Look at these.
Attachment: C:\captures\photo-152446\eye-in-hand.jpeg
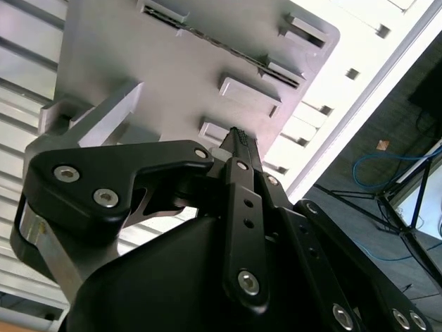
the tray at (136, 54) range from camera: 246 millimeters
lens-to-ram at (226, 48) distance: 225 millimeters
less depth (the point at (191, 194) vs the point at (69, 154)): the point at (69, 154)
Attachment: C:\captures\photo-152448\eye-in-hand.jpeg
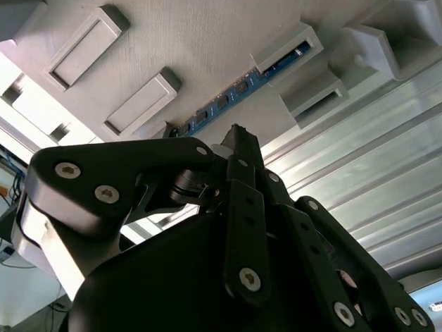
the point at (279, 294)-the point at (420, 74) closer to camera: the point at (279, 294)
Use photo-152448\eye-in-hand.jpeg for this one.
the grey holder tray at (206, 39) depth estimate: 171 millimeters
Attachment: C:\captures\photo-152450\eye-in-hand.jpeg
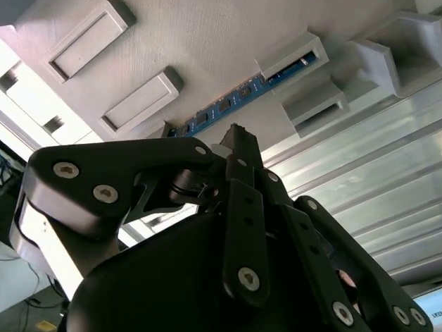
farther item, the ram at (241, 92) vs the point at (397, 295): the ram at (241, 92)
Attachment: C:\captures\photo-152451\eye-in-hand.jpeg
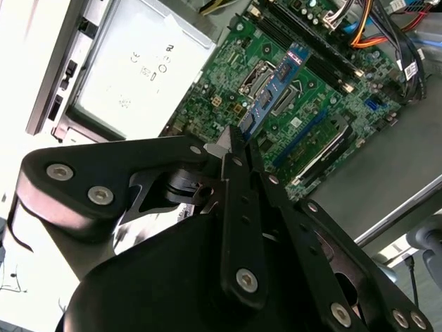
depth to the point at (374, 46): 339 millimeters
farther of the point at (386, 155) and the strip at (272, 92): the point at (386, 155)
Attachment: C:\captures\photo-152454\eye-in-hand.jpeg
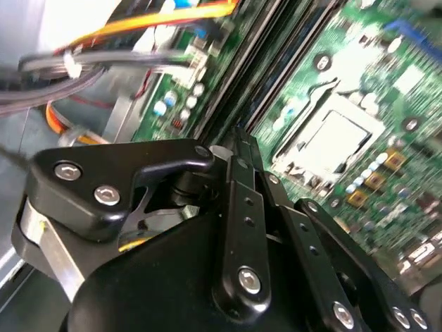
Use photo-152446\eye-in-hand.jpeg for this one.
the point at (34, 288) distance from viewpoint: 448 millimeters
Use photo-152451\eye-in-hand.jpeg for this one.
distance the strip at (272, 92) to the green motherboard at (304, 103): 253 millimeters
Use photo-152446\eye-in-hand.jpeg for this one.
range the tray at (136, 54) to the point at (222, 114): 94 millimeters
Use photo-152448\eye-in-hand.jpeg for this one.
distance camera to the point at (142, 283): 63 millimeters
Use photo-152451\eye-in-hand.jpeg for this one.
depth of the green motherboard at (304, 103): 379 millimeters
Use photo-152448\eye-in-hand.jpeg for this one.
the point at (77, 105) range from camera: 194 millimeters
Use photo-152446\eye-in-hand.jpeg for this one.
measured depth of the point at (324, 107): 274 millimeters
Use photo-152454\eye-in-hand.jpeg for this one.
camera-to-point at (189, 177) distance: 113 millimeters
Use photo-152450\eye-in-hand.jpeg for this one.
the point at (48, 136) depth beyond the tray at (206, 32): 45 millimeters
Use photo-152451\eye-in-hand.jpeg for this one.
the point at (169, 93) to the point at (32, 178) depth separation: 167 millimeters
